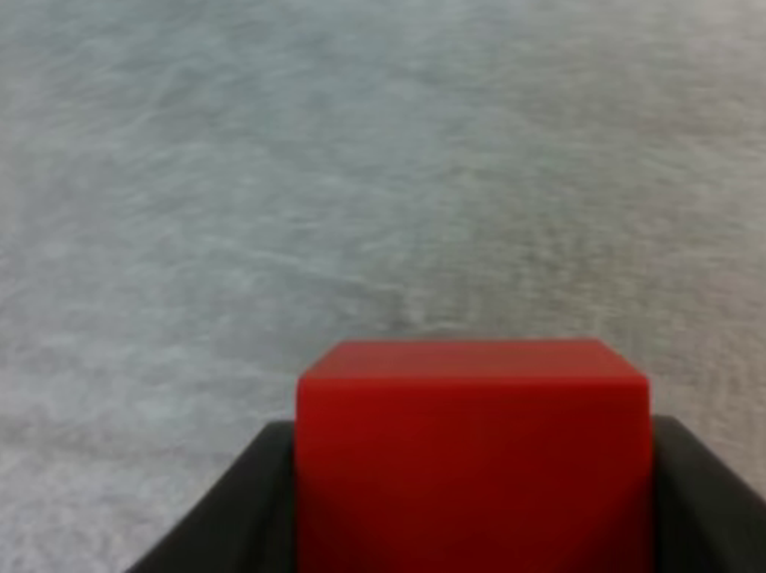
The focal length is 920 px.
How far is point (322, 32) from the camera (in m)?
0.32
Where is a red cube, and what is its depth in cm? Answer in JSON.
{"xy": [489, 455], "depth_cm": 10.2}
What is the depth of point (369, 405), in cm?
10.2
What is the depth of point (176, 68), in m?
0.31
